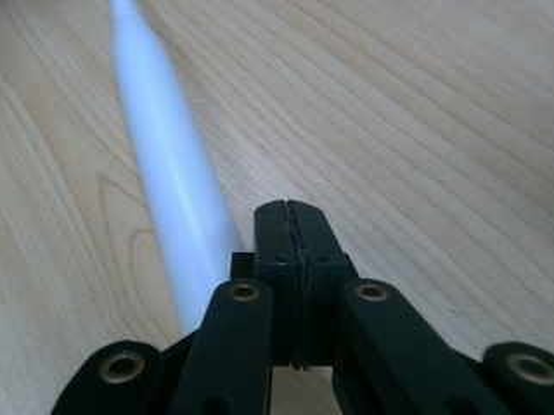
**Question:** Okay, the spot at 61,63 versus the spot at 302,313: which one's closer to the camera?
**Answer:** The spot at 302,313

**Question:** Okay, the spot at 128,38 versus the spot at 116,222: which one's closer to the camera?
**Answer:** The spot at 116,222

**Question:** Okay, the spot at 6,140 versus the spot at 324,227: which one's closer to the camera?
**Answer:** The spot at 324,227

